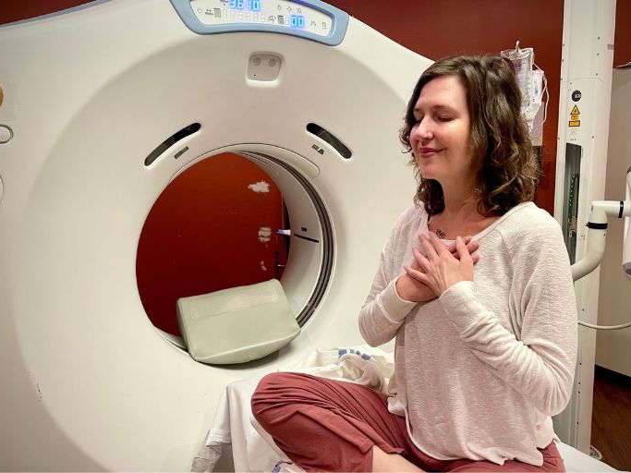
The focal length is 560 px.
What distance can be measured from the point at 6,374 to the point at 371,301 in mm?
761

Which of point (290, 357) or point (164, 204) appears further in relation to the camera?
point (164, 204)

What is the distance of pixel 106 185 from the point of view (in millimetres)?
1229

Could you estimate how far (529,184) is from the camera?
1009 mm

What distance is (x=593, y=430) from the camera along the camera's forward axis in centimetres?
207

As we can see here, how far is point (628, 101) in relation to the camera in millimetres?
2188

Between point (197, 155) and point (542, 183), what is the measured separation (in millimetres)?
1614

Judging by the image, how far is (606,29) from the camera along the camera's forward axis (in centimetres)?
145

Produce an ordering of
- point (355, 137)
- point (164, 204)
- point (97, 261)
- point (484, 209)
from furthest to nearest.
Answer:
point (164, 204) > point (355, 137) > point (97, 261) > point (484, 209)

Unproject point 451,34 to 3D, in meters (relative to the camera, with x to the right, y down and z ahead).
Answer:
(0.57, -0.84, 2.32)

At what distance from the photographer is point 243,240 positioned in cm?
244

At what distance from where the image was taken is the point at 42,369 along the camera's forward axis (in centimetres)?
118

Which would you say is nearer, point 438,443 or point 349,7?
point 438,443

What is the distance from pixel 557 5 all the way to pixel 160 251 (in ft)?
6.17

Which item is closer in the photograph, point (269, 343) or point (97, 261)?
point (97, 261)

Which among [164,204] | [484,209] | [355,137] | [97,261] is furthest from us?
[164,204]

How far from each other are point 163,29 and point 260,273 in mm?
1442

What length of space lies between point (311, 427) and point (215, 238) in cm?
141

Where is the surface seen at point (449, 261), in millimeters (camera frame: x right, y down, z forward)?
(232, 44, 962)

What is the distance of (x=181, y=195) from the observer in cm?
225

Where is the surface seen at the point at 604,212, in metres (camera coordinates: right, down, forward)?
(0.74, -0.06, 1.42)

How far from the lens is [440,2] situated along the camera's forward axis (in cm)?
228

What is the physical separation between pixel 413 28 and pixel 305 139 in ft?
3.61
